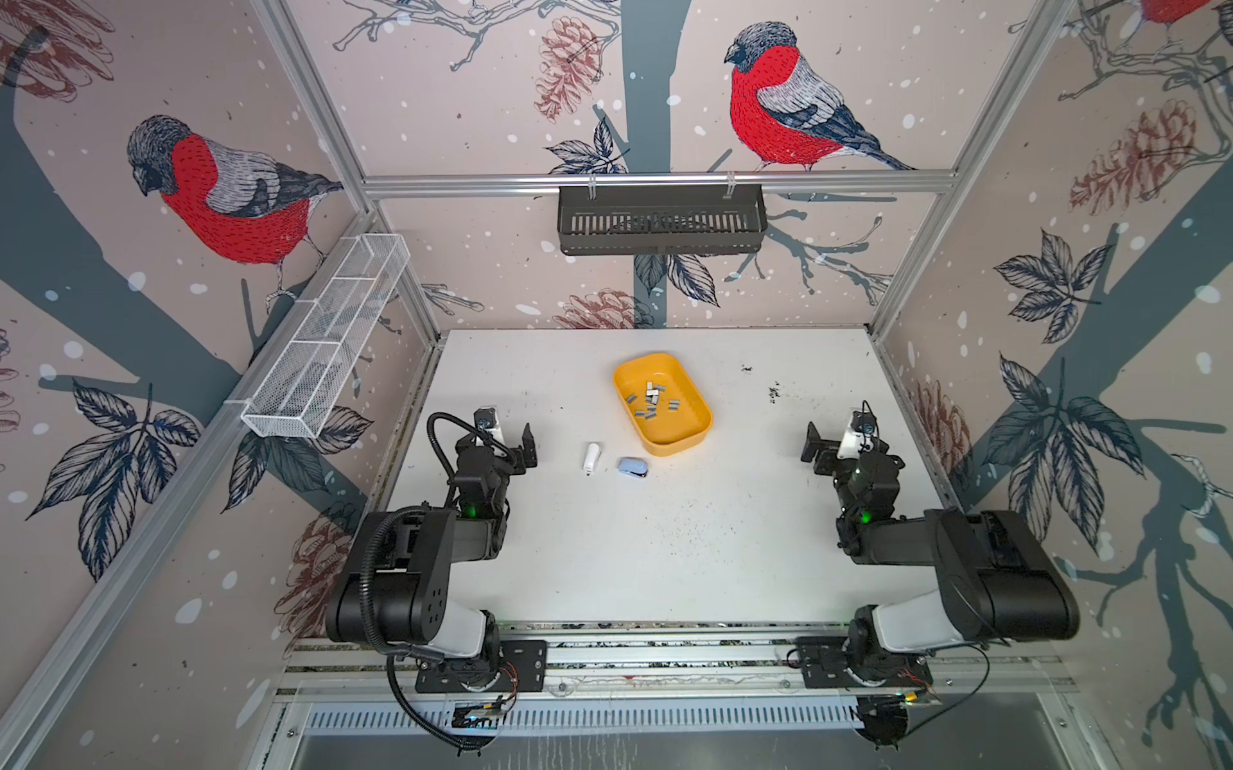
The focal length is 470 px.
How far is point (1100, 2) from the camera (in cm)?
66.3
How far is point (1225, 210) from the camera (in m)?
0.541
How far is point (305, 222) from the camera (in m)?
0.824
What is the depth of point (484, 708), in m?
0.724
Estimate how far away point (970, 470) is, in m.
0.931
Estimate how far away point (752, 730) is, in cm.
69.9
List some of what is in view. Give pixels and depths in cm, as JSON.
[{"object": "black wire basket shelf", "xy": [610, 223], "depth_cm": 108.0}, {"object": "yellow plastic tray", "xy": [668, 411], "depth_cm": 107.2}, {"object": "white wire mesh shelf", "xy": [297, 393], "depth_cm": 71.9}, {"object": "aluminium mounting rail", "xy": [718, 676], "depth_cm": 74.3}]
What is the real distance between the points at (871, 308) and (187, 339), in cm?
136.5
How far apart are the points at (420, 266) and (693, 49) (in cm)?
75.3
